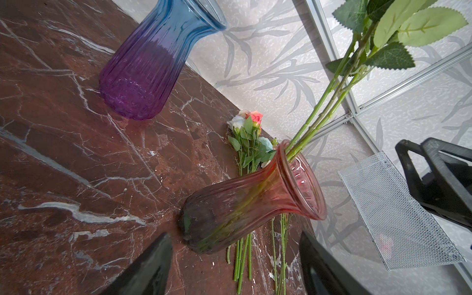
If a cover slid in from the right edge of the image, would the red vase @ (223, 211) be hidden before or after the purple vase @ (140, 74)?
before
Which vertical edge of the frame is the closest one to the purple vase @ (140, 74), right or left?
left
